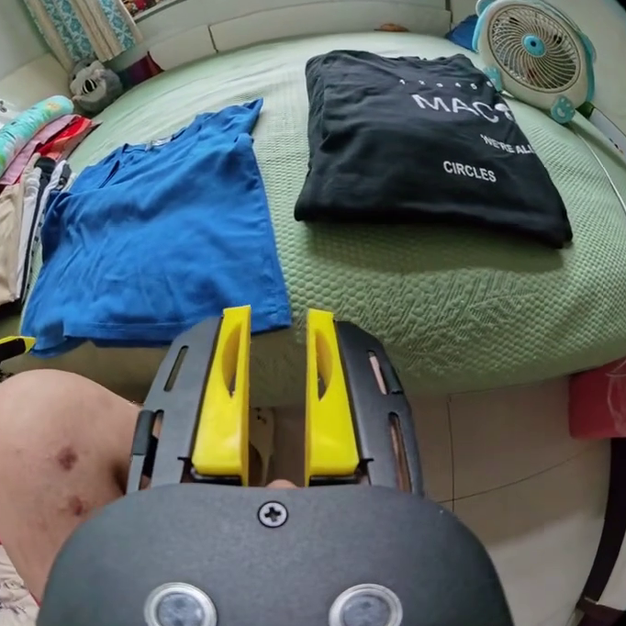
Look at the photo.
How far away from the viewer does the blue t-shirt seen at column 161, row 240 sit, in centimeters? 25.5 cm.
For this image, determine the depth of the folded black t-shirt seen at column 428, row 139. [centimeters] 19.5 cm.
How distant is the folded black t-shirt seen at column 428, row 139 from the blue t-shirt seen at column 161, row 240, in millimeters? 297 mm.
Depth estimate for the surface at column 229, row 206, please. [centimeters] 25.7 cm.
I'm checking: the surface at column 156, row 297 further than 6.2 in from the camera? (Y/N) Y.
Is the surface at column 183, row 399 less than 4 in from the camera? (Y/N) Y.
